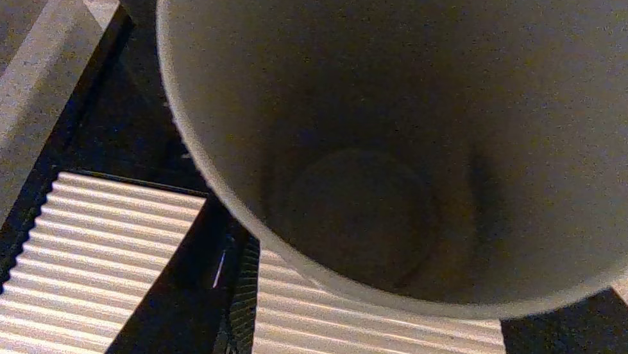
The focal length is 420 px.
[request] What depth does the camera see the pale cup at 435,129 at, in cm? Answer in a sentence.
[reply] The estimated depth of the pale cup at 435,129 from the camera is 10.6 centimeters.
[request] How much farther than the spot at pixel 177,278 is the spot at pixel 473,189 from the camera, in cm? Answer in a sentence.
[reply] The difference in camera distance, the spot at pixel 473,189 minus the spot at pixel 177,278, is 2.8 centimeters.
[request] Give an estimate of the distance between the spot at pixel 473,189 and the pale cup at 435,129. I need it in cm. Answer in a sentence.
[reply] Between the spot at pixel 473,189 and the pale cup at 435,129, the distance is 1.9 centimeters.
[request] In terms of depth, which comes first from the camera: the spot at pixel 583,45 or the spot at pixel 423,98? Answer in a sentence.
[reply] In the comparison between the spot at pixel 583,45 and the spot at pixel 423,98, the closer to the camera is the spot at pixel 583,45.
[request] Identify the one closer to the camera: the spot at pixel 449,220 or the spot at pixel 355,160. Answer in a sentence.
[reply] Of the spot at pixel 355,160 and the spot at pixel 449,220, the one nearer the lens is the spot at pixel 449,220.
